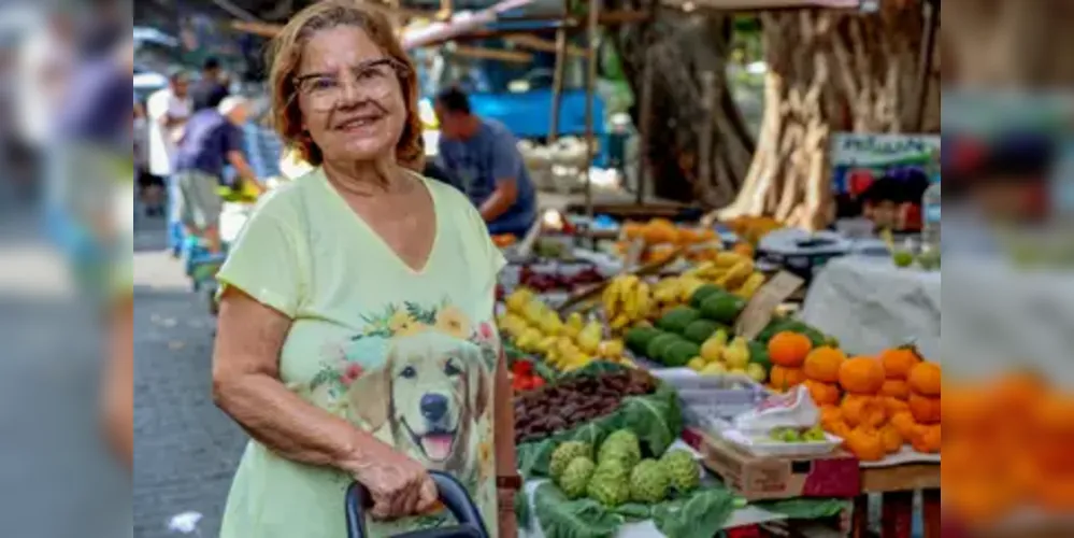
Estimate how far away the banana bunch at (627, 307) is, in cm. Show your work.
Edge pixels: (623, 275), (623, 332)
Real span ≈ 28.0 cm
Span in the image = 332 − 275 = 57 px
Focal length ≈ 1240 px
Distance = focal length × real span / span in the image = 1240 × 28.0 / 57 = 609.1 cm
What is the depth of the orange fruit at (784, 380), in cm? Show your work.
Edge pixels: (769, 378), (804, 378)
Real span ≈ 13.1 cm
Span in the image = 804 − 769 = 35 px
Distance = focal length × real span / span in the image = 1240 × 13.1 / 35 = 464.1 cm
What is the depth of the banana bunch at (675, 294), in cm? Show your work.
Edge pixels: (653, 304), (706, 282)
Real span ≈ 28.4 cm
Span in the image = √((706 − 653)² + (304 − 282)²) = 57 px
Distance = focal length × real span / span in the image = 1240 × 28.4 / 57 = 617.8 cm
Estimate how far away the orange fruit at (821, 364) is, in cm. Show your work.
Edge pixels: (805, 358), (839, 369)
Real span ≈ 12.5 cm
Span in the image = √((839 − 805)² + (369 − 358)²) = 36 px
Distance = focal length × real span / span in the image = 1240 × 12.5 / 36 = 430.6 cm
